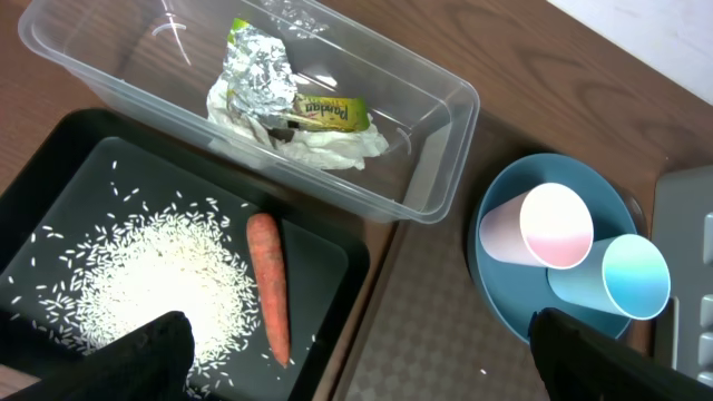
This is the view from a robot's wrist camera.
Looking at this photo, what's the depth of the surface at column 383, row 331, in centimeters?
34 centimeters.
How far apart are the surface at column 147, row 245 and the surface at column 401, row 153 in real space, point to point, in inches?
10 inches.
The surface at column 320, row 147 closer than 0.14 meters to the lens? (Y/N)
N.
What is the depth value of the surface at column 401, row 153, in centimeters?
38 centimeters.
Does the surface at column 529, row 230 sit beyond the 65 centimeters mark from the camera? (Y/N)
N.
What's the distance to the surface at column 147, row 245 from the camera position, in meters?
0.31 meters.
